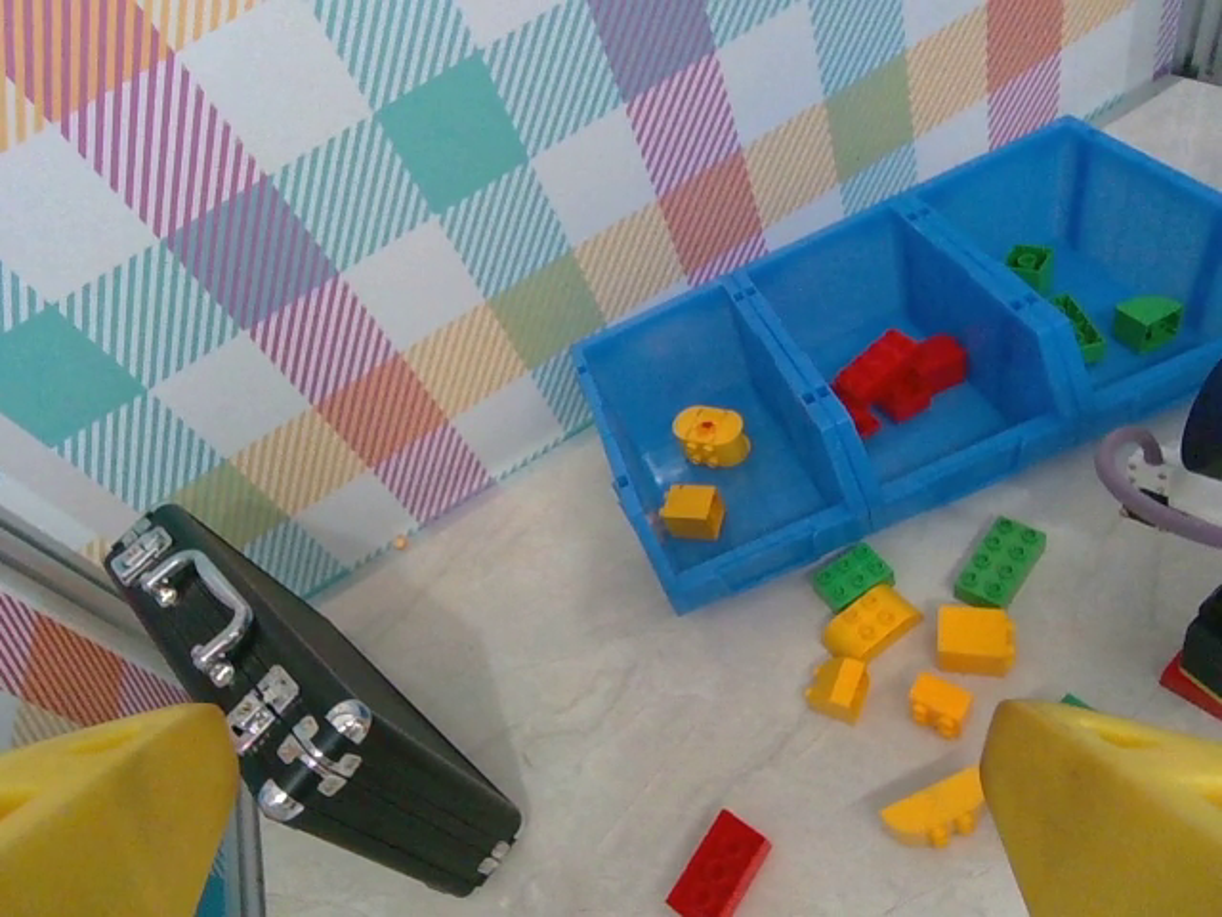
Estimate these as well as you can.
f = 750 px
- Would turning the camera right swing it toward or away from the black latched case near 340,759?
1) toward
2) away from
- 2) away from
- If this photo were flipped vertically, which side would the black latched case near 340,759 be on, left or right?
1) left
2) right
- 1) left
